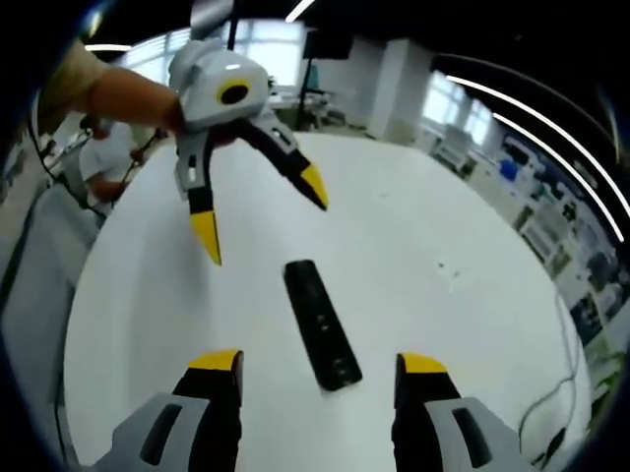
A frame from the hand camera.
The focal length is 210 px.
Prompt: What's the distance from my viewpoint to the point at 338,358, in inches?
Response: 7 inches.

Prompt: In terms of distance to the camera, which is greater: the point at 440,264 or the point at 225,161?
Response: The point at 225,161.

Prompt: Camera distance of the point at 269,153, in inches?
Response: 7 inches.

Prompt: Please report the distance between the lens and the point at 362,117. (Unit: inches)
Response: 142 inches.

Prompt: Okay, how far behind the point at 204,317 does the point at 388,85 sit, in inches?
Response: 102 inches.

